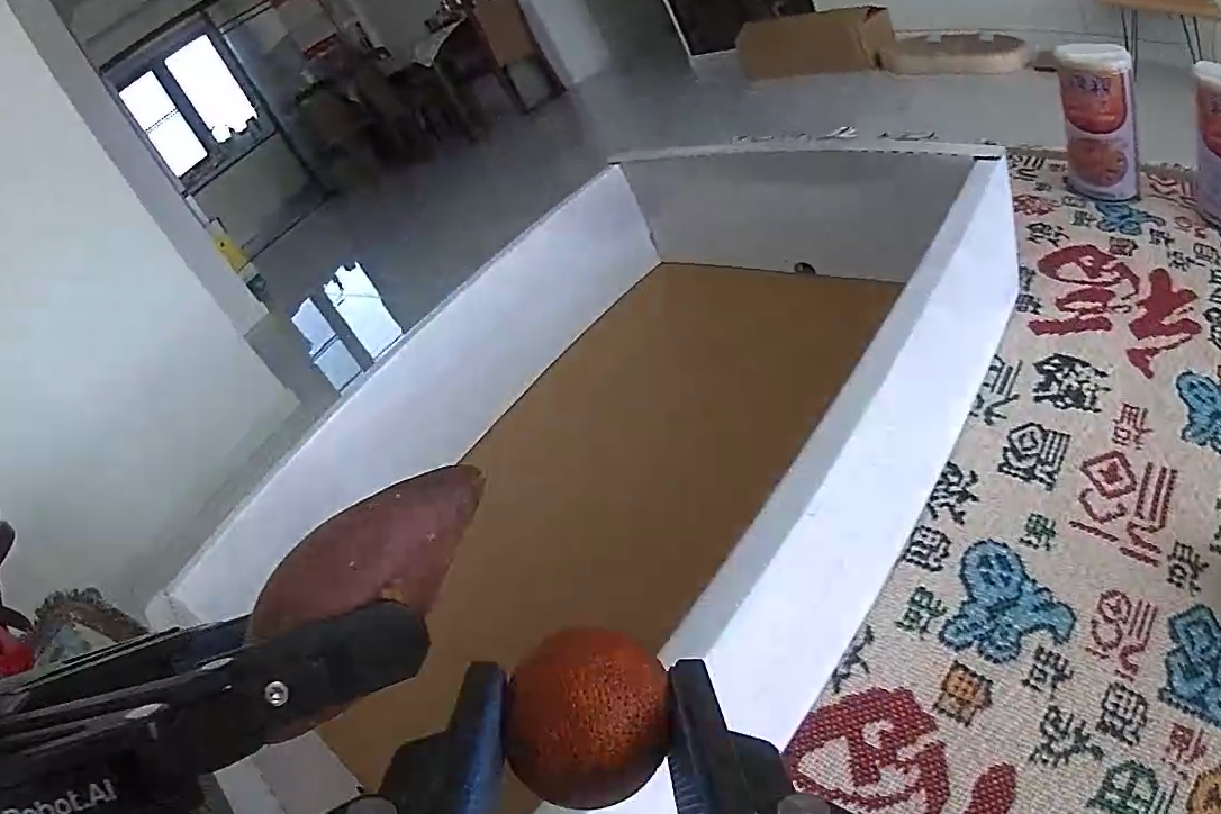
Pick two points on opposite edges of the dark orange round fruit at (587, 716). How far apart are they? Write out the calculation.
Physical size ≈ 3.2 cm
Opposite edges: (587, 627), (587, 810)
Size in pixels = 810 − 627 = 183 px
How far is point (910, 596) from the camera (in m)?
0.277
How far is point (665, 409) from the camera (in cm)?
42.4
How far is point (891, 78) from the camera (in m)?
2.026
